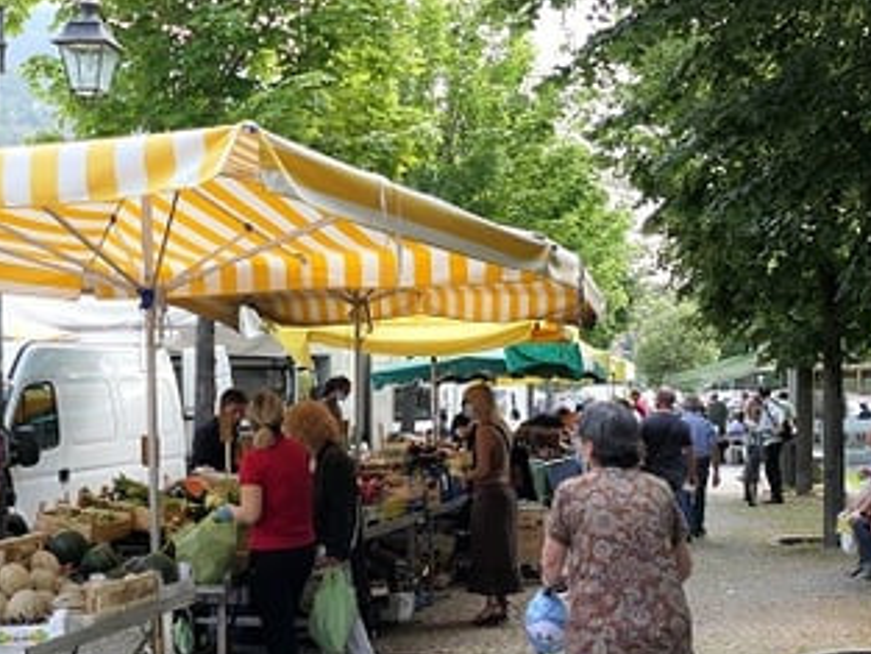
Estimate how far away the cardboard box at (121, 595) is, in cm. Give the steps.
Opposite edges: (81, 599), (161, 579)
Actual span ≈ 34.9 cm
Apparent span = √((161 - 81)² + (599 - 579)²) = 82 px
Focal length ≈ 1410 px
Distance = focal length · actual span / apparent span = 1410 · 34.9 / 82 = 600.1 cm
